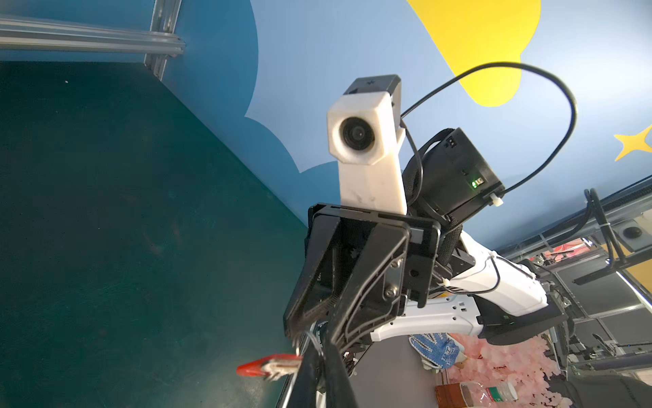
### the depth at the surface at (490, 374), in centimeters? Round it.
~78 cm

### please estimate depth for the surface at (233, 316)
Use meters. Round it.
~0.43 m

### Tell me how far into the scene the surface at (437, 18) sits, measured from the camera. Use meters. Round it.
~0.43 m

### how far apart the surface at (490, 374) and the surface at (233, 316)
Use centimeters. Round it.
~88 cm

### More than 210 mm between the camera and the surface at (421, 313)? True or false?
True

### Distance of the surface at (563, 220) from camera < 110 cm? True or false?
True

